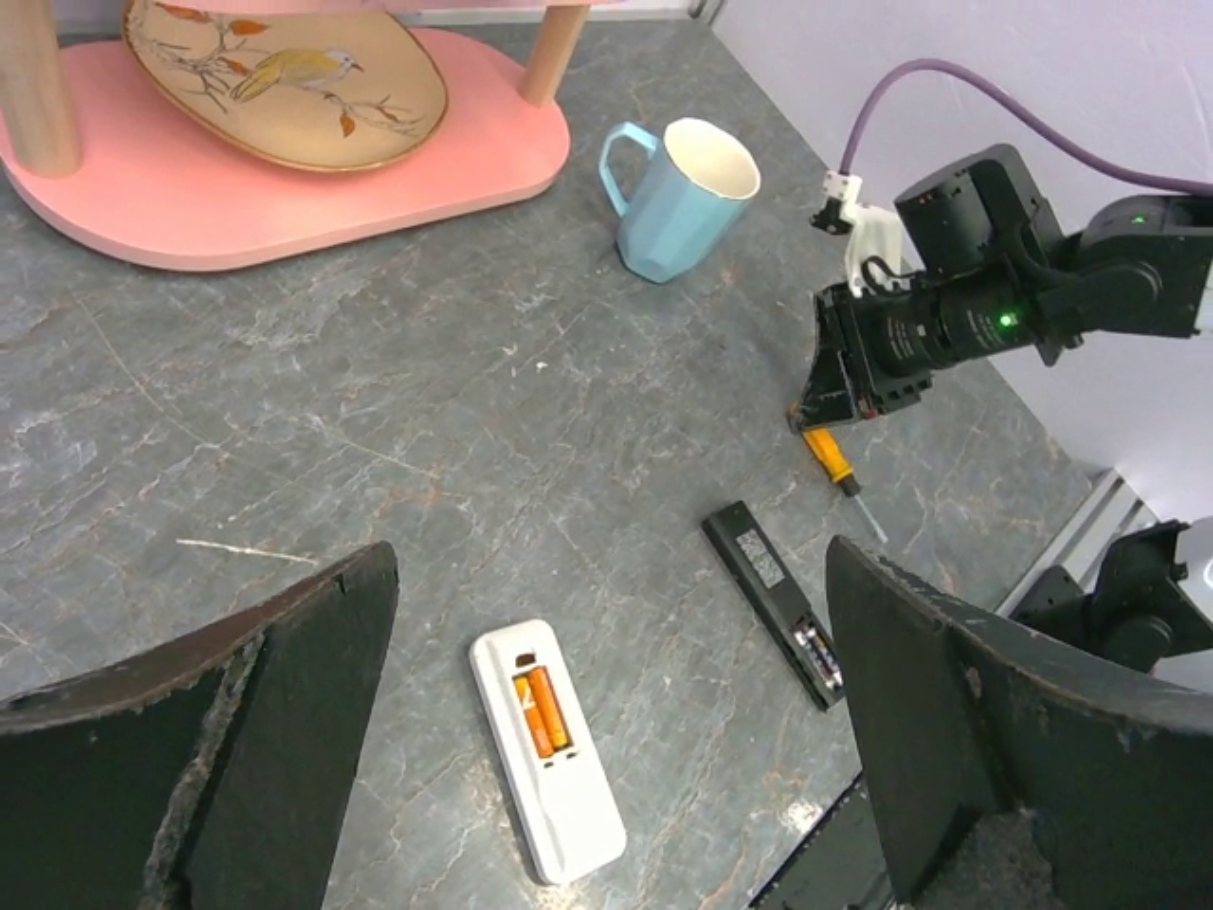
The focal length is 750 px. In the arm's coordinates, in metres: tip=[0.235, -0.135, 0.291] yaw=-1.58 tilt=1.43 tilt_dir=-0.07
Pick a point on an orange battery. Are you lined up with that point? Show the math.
Orange battery: pixel (533, 715)
Where the gripper would land, going straight down: (391, 769)
Gap right in the picture ≈ 0.067 m
Gap up in the picture ≈ 0.028 m
Picture right, in the arm's axes = (cos(yaw), sin(yaw)) = (cos(-1.58), sin(-1.58)) = (-0.009, -1.000)
Picture up, in the arm's axes = (-sin(yaw), cos(yaw)) = (1.000, -0.009)
Move = gap right · picture right + gap up · picture up = 0.067 · (-0.009, -1.000) + 0.028 · (1.000, -0.009) = (0.027, -0.067) m
Goal = tip + move = (0.235, -0.135) + (0.027, -0.067) = (0.262, -0.202) m
Length of the move = √(0.027² + (-0.067)²) = 0.072 m
Lined up (within 0.02 m)? 0.072 ≥ 0.02, so no
